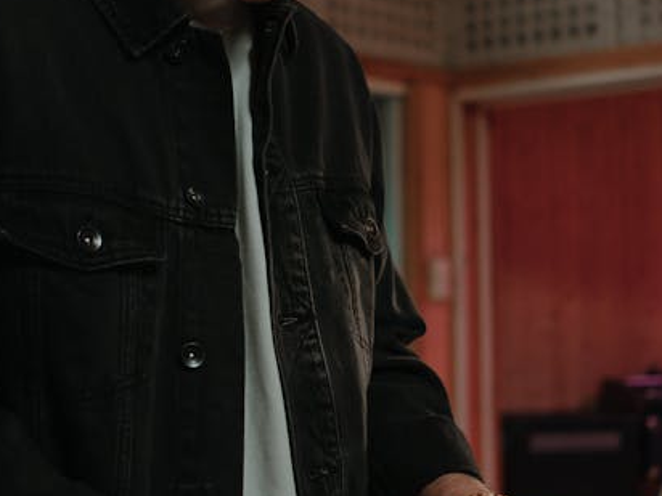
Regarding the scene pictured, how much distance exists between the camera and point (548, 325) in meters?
7.12

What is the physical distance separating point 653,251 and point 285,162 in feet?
20.1

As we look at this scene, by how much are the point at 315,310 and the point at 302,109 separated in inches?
9.3

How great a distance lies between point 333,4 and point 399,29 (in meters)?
0.30

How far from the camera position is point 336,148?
1458 mm

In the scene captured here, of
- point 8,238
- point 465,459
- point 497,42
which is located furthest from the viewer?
point 497,42

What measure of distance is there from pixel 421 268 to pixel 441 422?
329cm

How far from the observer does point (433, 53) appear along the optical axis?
4819mm

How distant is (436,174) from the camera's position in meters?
4.80

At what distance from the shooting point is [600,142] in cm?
726

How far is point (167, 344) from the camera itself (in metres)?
1.21

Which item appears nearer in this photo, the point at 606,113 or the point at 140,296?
the point at 140,296

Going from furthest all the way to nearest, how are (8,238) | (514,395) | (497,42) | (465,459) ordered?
(514,395) → (497,42) → (465,459) → (8,238)

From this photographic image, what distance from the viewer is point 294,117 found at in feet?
4.67

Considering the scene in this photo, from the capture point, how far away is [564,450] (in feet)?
18.5

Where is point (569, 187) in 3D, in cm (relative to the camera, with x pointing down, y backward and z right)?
(-32, -730, 127)

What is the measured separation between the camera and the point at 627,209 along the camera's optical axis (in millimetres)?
7278

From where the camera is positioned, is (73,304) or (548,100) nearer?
(73,304)

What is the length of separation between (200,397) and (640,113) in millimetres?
6346

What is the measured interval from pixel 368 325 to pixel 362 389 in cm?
10

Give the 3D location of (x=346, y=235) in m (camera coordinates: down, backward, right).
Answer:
(-0.01, -1.40, 0.02)

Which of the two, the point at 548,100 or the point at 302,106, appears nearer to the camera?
the point at 302,106

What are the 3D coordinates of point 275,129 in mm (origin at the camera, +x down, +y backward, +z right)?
(-118, -1376, -55)
